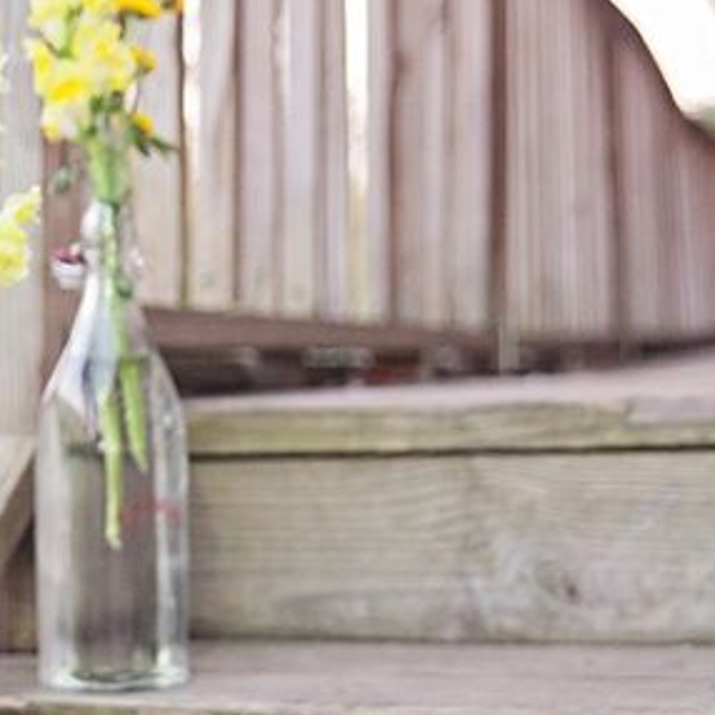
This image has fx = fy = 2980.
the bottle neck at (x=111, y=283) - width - 0.03 meters
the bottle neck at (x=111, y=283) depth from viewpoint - 1.73 meters
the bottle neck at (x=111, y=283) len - 0.09 meters
